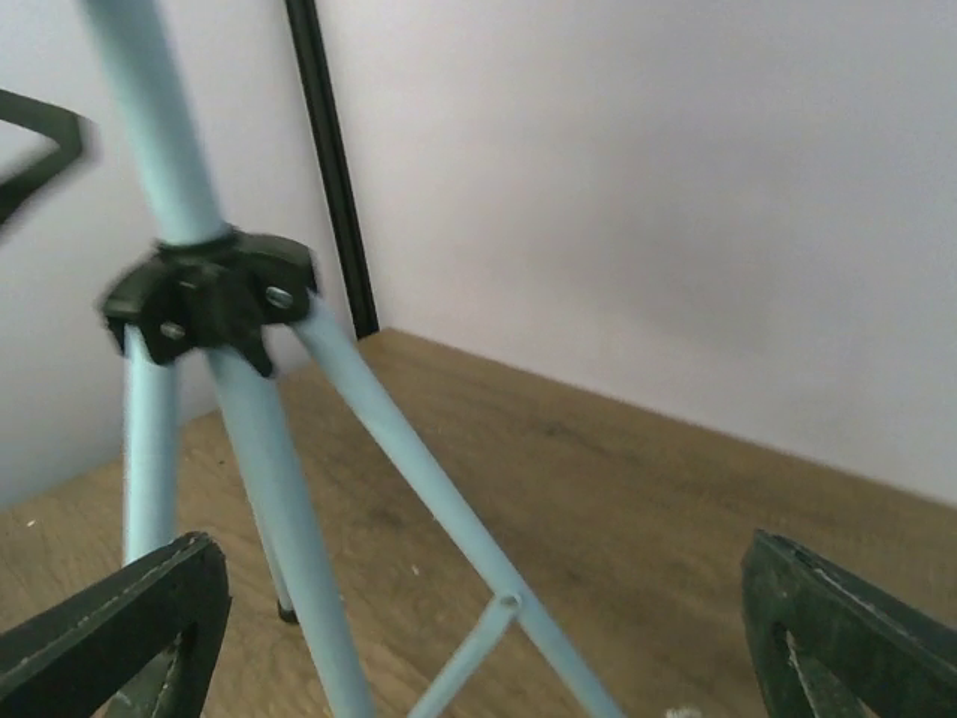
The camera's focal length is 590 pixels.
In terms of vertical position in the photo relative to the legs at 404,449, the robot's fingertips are further down.
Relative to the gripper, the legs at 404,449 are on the left.
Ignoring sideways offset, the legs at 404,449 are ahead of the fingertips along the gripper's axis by 10.5 centimetres.
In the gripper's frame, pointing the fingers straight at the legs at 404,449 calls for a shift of 2.9 centimetres to the left and 4.7 centimetres down.
